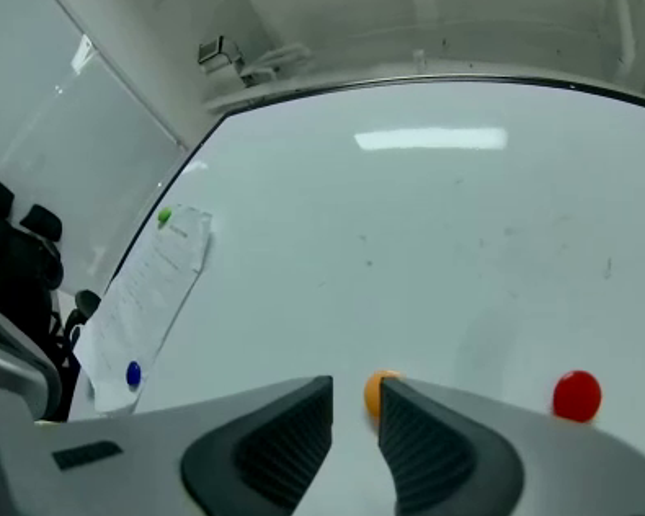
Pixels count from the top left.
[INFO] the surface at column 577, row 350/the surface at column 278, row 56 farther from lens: the surface at column 278, row 56
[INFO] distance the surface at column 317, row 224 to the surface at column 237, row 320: 11 centimetres
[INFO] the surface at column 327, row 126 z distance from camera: 29 centimetres
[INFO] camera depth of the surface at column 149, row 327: 27 centimetres
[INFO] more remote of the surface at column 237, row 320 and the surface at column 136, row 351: the surface at column 136, row 351
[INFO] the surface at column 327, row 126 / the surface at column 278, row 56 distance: 204 centimetres
